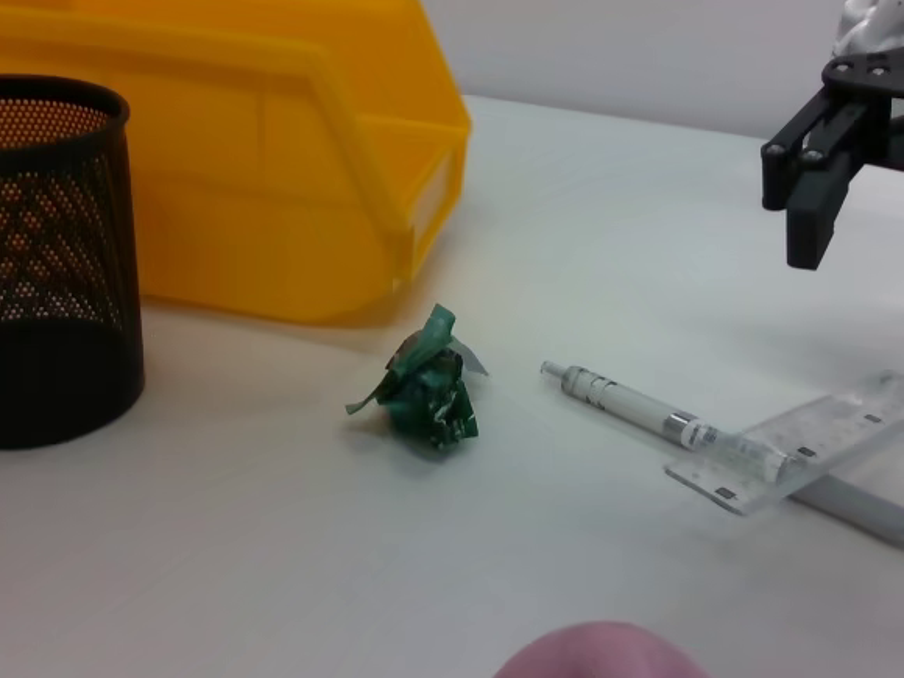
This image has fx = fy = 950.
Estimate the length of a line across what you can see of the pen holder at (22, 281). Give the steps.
Actual span ≈ 13.0 cm
Edges: (24, 77), (24, 446)
Apparent span = 446 - 77 = 369 px
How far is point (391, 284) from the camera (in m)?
0.382
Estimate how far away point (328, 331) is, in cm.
40.6
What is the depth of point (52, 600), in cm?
26.1
